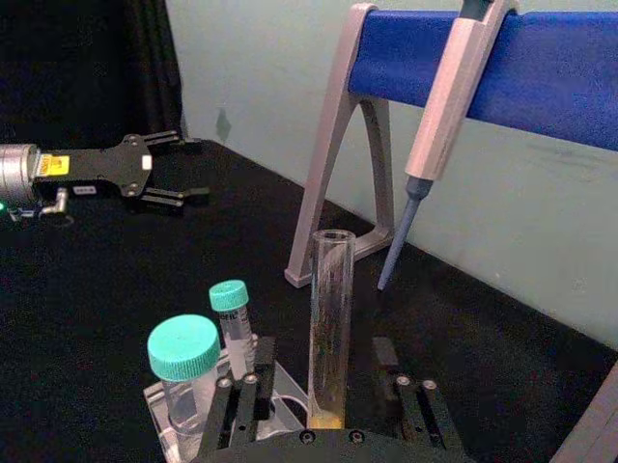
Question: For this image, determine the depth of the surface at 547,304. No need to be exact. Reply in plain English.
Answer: The depth is 386 millimeters.

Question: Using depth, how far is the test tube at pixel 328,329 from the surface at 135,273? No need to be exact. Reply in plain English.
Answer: My estimate is 351 millimeters.

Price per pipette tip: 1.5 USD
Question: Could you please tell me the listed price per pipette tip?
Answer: The listed price is 1.5 USD per pipette tip.

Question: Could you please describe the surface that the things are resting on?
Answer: The things are resting on a black surface beside a pale wall.

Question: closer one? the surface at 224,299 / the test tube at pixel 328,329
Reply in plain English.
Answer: The test tube at pixel 328,329 is the nearer one.

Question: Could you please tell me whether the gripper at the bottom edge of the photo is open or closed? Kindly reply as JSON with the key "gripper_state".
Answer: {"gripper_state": "open"}

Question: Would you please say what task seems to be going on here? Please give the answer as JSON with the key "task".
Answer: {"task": "handling lab containers with a robot gripper"}

